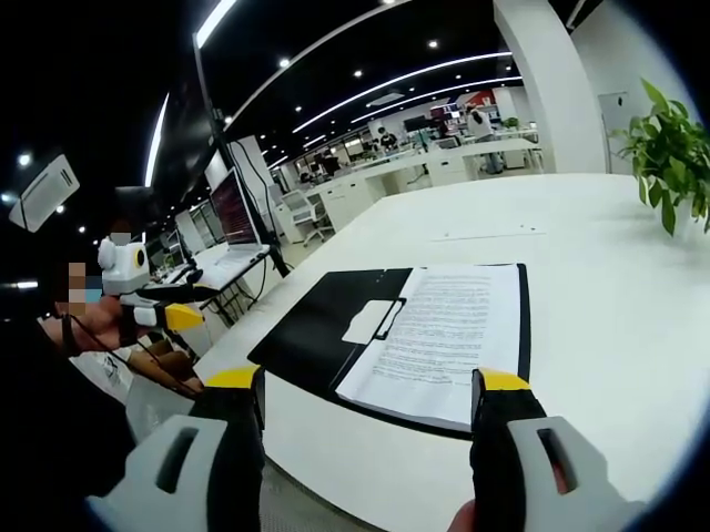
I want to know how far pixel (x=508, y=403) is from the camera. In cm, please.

9.5 cm

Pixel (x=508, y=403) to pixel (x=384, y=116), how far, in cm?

669.2 cm

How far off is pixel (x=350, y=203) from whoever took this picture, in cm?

283.4 cm

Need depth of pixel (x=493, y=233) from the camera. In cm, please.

50.3 cm

